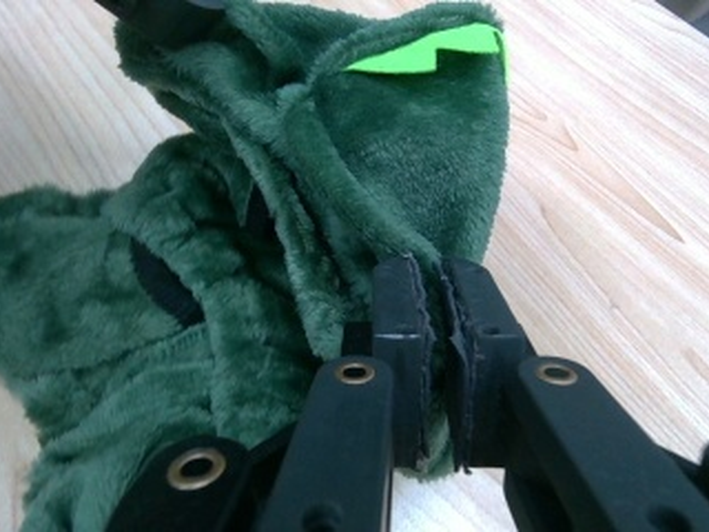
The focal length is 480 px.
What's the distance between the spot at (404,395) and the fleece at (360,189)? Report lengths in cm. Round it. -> 4
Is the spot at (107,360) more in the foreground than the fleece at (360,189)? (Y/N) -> N
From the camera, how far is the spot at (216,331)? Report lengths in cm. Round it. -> 16
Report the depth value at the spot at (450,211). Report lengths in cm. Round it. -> 10
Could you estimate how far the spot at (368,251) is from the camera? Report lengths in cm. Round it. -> 10
